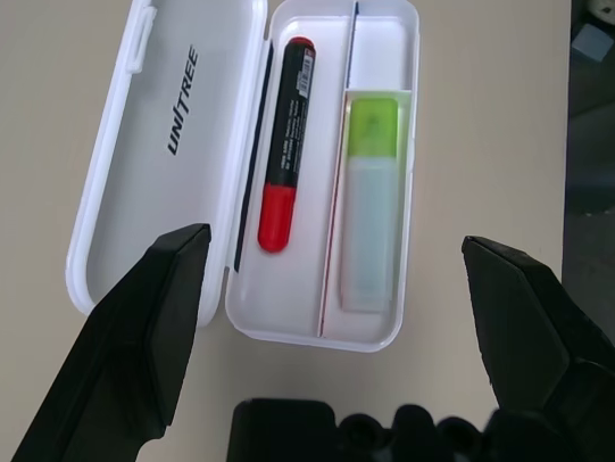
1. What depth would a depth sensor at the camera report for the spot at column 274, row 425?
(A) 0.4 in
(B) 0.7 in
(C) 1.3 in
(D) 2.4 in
D
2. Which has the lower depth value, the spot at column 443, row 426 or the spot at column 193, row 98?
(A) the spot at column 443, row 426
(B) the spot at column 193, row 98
A
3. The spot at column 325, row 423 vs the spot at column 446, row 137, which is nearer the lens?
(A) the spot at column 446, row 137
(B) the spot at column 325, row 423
B
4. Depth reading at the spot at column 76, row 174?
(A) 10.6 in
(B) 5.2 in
A
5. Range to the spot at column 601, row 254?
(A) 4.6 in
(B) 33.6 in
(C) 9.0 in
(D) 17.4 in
B
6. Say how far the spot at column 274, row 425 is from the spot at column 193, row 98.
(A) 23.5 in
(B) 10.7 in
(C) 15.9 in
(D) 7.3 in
D
